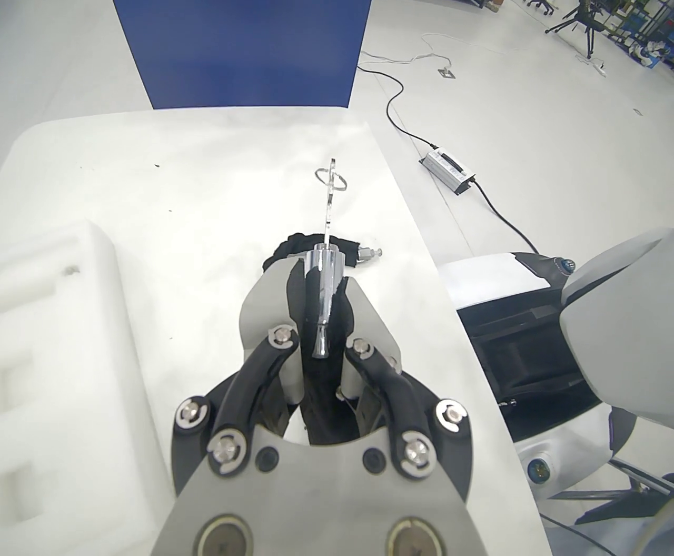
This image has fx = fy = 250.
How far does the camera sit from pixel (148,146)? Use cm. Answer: 37.4 centimetres
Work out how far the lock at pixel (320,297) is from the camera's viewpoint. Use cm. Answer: 11.6 centimetres
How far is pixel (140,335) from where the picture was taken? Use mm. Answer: 257 millimetres
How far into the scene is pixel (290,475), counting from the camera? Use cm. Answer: 5.6 centimetres
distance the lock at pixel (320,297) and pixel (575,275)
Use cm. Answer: 48.9 centimetres
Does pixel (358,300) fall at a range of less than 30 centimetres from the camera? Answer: yes
